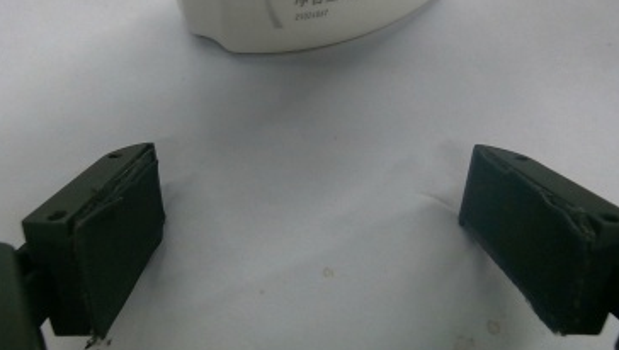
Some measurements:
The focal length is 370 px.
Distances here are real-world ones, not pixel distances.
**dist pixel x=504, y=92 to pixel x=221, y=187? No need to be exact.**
about 10 cm

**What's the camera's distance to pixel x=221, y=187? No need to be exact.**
about 10 cm

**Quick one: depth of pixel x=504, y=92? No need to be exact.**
about 12 cm

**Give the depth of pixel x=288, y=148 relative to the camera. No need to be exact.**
about 11 cm

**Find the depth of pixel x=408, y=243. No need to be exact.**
about 10 cm

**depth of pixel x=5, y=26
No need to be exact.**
about 12 cm

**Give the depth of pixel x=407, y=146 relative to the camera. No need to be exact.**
about 11 cm

